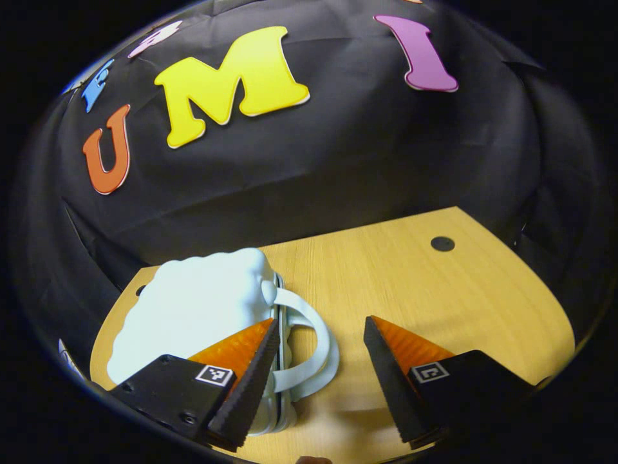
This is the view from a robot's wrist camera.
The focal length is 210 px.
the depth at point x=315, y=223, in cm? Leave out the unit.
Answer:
47.1
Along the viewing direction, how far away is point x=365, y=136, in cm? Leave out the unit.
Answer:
35.0
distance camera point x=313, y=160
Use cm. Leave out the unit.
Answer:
38.3
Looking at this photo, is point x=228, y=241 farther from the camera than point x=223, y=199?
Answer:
yes
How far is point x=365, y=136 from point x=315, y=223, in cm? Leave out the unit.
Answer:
24.4
